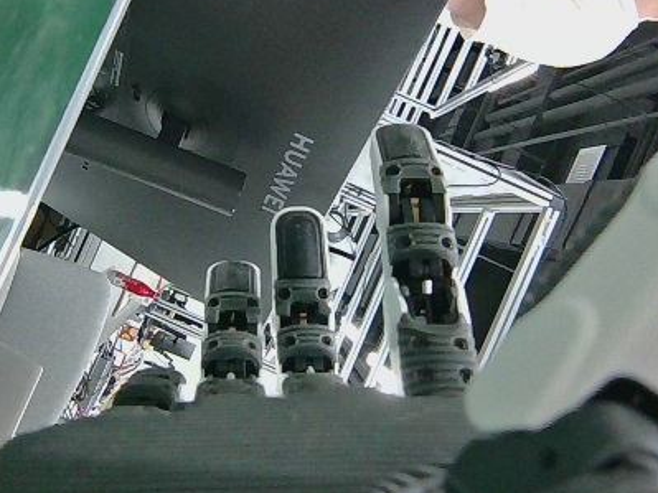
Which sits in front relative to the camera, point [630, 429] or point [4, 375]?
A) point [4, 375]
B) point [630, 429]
B)
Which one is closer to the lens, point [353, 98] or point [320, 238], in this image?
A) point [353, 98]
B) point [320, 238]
B)
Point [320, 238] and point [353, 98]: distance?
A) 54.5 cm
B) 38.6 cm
B)
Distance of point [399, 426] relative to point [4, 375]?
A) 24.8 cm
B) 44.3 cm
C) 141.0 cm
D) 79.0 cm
D)
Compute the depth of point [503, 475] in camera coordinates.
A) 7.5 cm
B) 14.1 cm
A)
